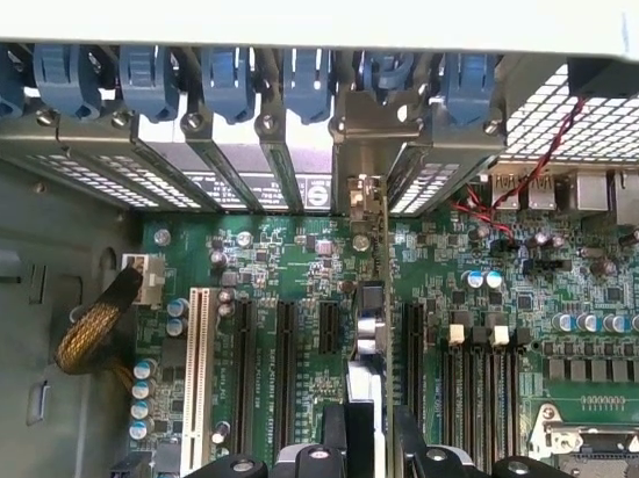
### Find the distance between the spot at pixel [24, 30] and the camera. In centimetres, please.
8.5 cm

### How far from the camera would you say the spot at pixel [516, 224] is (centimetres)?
22.9 cm

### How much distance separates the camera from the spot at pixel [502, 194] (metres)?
0.217 m

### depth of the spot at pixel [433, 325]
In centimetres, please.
22.5 cm

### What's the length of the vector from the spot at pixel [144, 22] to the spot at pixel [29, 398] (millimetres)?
140 mm

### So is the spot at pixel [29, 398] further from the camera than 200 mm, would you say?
no

